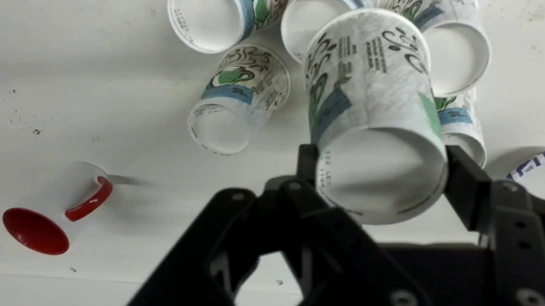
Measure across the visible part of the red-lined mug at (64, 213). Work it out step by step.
Physical size ≈ 7.4 cm
Edge pixels: (44, 187), (79, 231)
Apparent size = √((79 - 44)² + (231 - 187)²) = 56 px
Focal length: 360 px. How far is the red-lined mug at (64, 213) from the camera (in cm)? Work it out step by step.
Depth = focal length × physical size / apparent size = 360 × 7.4 / 56 = 47.6 cm
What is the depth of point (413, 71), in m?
0.18
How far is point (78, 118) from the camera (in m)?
0.49
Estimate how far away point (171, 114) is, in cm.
46.4
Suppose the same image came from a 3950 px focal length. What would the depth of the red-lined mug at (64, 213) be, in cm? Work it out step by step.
Depth = focal length × physical size / apparent size = 3950 × 7.4 / 56 = 522.0 cm
